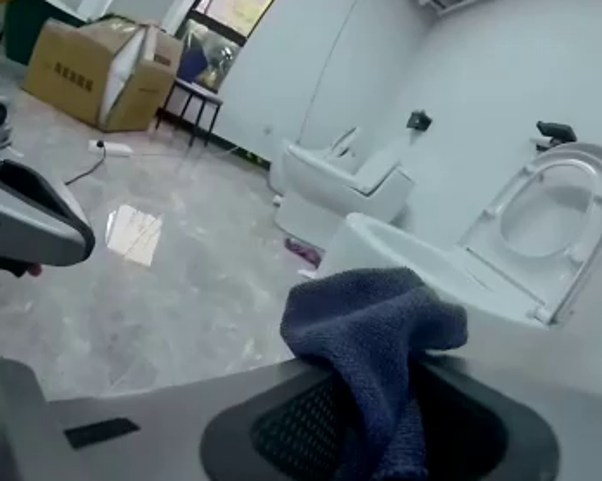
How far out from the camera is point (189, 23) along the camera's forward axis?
2.369 meters

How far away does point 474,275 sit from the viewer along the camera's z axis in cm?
60.3

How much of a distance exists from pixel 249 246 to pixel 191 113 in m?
2.025

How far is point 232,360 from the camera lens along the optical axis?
2.017 ft

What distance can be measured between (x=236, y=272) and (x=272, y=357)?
1.193 feet

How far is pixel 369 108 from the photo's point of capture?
2586mm

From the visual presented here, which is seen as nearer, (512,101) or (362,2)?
(512,101)

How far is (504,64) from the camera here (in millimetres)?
1070

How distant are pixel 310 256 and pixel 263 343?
66.0 centimetres

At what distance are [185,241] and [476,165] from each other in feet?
4.500

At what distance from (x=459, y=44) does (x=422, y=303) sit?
101.26 inches

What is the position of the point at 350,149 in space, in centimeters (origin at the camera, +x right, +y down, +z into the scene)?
(37.9, -74.7, 205.1)

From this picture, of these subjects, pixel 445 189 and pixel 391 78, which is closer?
pixel 445 189

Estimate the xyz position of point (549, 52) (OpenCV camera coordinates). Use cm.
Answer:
(124.7, -103.5, 77.1)

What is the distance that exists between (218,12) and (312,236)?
270.0cm

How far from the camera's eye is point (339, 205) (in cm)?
141.6

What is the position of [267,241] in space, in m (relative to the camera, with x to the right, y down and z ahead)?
(-0.161, 0.005, 1.288)

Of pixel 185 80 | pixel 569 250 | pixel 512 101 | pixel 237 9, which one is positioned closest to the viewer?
pixel 569 250

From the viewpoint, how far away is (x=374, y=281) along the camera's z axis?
0.333 ft

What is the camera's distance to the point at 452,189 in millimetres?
1232

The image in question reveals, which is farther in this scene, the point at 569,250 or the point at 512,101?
the point at 512,101

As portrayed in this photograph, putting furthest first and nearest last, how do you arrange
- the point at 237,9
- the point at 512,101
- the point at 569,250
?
1. the point at 237,9
2. the point at 512,101
3. the point at 569,250

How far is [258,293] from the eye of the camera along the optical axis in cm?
89.7
